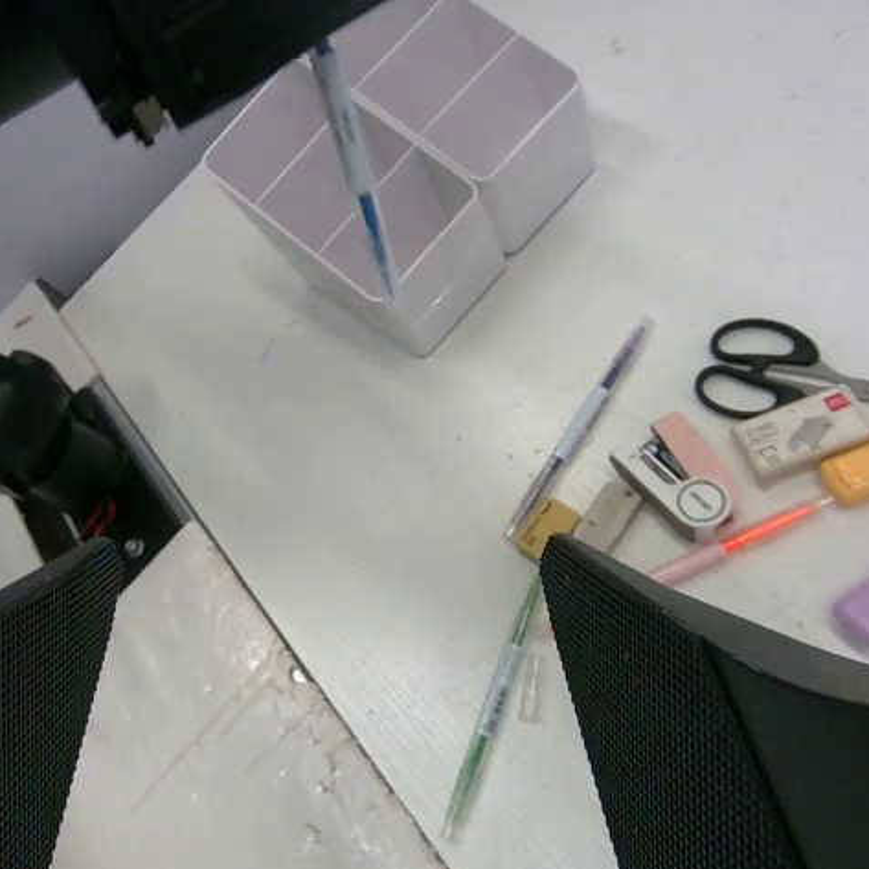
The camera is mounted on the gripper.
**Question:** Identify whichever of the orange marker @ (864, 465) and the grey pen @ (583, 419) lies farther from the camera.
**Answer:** Looks like the grey pen.

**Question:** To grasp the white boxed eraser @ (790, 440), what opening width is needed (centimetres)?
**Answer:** Just about 3.0 centimetres.

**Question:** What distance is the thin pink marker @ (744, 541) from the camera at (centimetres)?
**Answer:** I'd estimate 34.3 centimetres.

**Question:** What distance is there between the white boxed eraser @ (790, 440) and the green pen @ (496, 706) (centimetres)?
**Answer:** I'd say 19.3 centimetres.

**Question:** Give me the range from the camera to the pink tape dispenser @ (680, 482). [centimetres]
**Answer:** About 35.6 centimetres.

